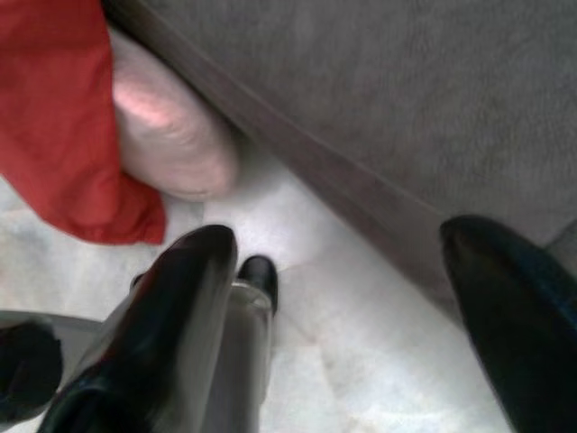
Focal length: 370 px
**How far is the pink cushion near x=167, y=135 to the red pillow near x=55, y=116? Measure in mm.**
95 millimetres

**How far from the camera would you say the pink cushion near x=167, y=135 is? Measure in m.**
0.357 metres

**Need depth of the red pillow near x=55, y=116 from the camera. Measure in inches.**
11.4 inches

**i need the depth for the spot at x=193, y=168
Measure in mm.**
417 millimetres

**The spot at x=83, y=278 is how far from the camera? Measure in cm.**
70.4 centimetres

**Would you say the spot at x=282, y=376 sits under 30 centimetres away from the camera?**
no

